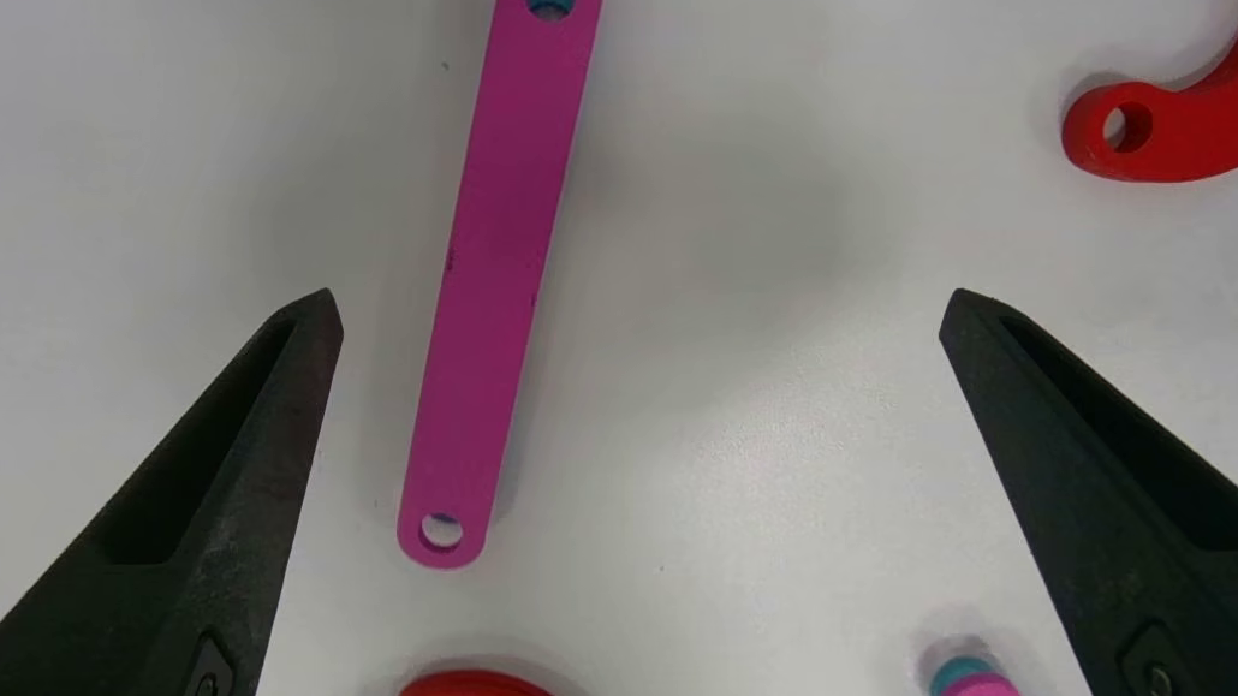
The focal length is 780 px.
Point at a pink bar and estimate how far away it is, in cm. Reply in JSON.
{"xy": [539, 49], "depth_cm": 14.8}
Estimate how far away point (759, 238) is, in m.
0.169
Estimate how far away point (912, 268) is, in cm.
17.0
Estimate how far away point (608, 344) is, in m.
0.174
